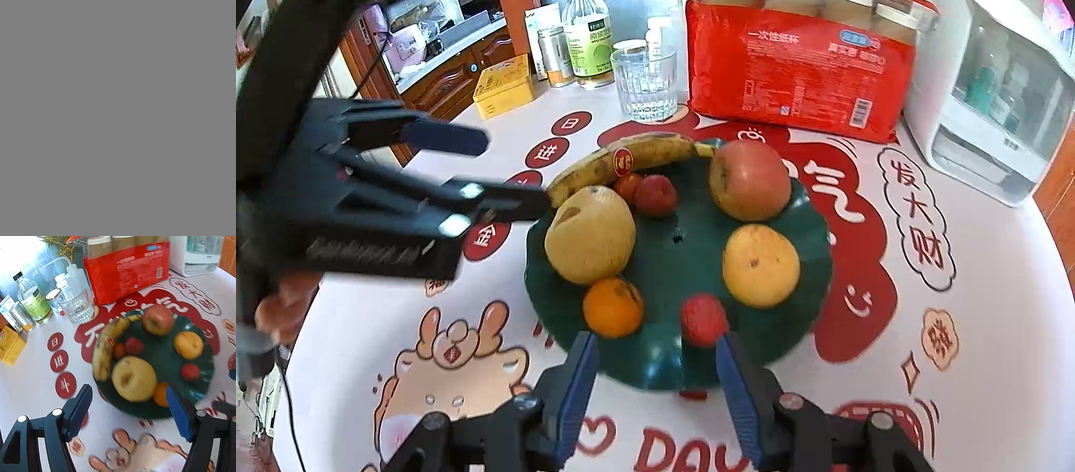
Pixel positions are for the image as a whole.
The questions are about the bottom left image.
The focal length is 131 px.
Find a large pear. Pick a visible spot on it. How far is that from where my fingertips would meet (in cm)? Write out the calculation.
Where the fingertips would meet: pixel (127, 387), depth ≈ 13.1 cm
Large pear: pixel (133, 379), depth ≈ 18.3 cm
Ahead = object depth − fingertip depth = 18.3 − 13.1 = 5.2 cm
Right of the fingertips ≈ 0.9 cm
Down from the fingertips ≈ 0.2 cm
Distance = √(ahead² + right² + down²) = √(5.2² + 0.9² + 0.2²) = 5.3 cm
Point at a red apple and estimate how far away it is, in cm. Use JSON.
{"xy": [158, 320], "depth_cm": 23.9}
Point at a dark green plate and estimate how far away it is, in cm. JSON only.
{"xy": [207, 375], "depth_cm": 20.9}
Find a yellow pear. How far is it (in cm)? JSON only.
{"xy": [188, 342], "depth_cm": 21.1}
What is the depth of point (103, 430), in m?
0.20
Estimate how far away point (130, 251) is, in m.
0.25
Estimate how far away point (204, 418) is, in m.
0.06
